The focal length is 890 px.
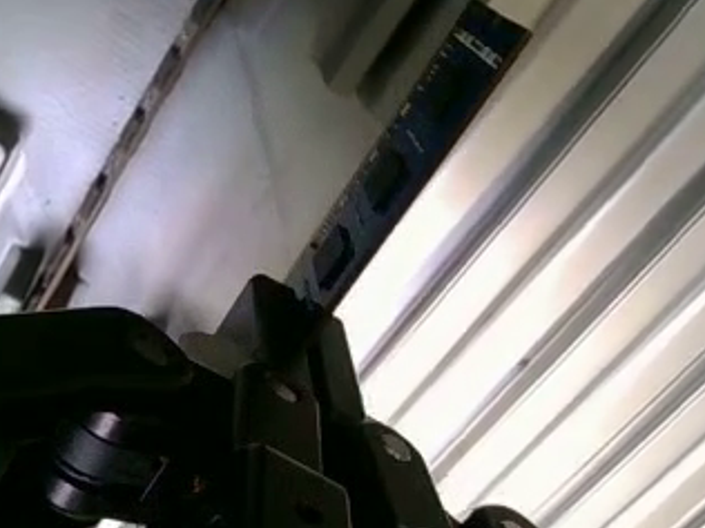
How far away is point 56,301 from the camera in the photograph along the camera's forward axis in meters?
0.212

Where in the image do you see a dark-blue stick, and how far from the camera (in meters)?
(409, 145), 0.137 meters

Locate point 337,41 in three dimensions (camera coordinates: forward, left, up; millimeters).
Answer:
(197, 4, 48)

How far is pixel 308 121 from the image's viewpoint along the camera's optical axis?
0.669ft

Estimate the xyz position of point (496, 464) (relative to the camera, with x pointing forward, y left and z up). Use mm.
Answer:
(259, -42, -59)

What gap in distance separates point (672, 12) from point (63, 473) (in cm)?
17.3

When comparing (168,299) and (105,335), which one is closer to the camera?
(105,335)

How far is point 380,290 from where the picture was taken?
231mm

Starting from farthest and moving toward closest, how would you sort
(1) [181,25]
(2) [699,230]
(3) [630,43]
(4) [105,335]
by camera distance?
1. (2) [699,230]
2. (3) [630,43]
3. (1) [181,25]
4. (4) [105,335]

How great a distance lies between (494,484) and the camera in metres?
0.261

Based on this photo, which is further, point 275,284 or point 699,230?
point 699,230

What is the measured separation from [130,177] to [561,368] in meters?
0.127

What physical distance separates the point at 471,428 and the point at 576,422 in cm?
3.0

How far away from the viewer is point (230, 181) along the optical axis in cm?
20.7

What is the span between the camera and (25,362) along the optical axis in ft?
0.311

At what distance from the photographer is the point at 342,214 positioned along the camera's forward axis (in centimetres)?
14.9

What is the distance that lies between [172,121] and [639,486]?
0.568 ft

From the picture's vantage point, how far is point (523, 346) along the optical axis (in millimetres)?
243
